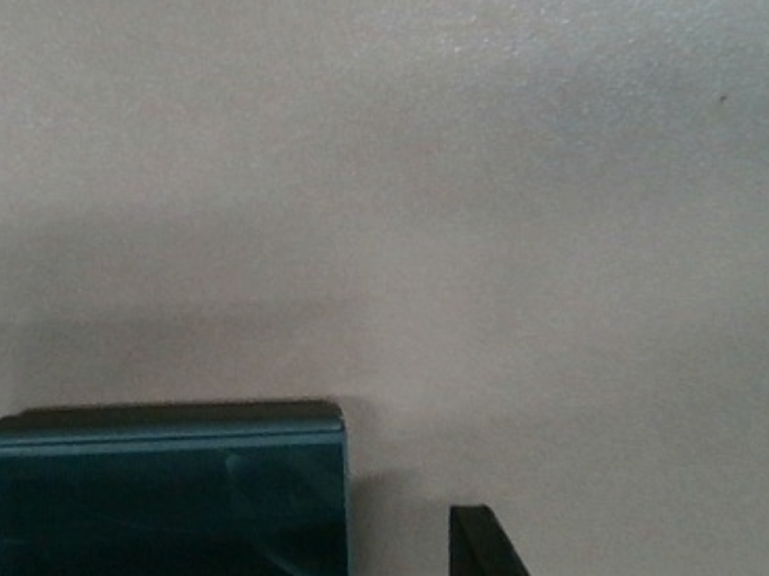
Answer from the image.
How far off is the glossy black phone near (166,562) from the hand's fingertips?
about 1.5 cm
